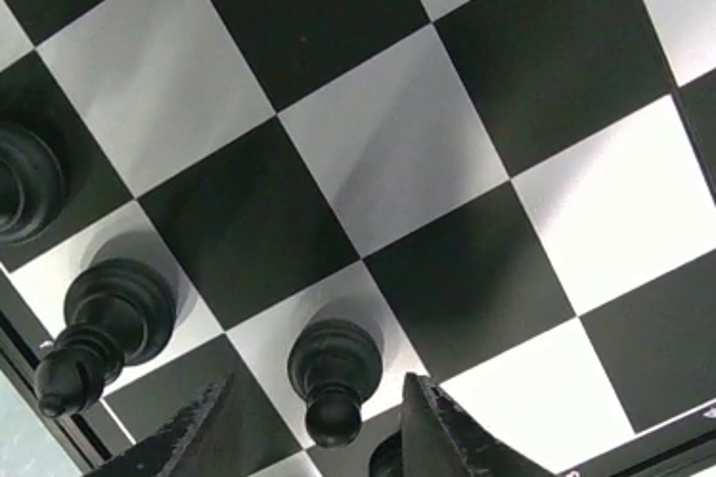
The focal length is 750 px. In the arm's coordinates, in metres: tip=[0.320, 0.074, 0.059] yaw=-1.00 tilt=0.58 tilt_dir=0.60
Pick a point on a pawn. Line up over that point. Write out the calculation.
Pawn: at (334, 378)
Where the gripper would land: (320, 382)
Offset right in the image ~ 0.002 m
Offset up in the image ~ 0.000 m
Image right, in the arm's axes = (cos(yaw), sin(yaw)) = (cos(-1.00), sin(-1.00)) = (0.540, -0.841)
Image up, in the arm's axes = (-sin(yaw), cos(yaw)) = (0.841, 0.540)
Move = offset right * image right + offset up * image up = 0.002 * (0.540, -0.841) + 0.000 * (0.841, 0.540) = (0.001, -0.002) m
Goal = tip + move = (0.320, 0.074) + (0.001, -0.002) = (0.321, 0.072) m
Length of the move = sqrt(0.001**2 + (-0.002)**2) = 0.002 m
Already lined up (within 0.02 m)? 0.002 < 0.02, so yes
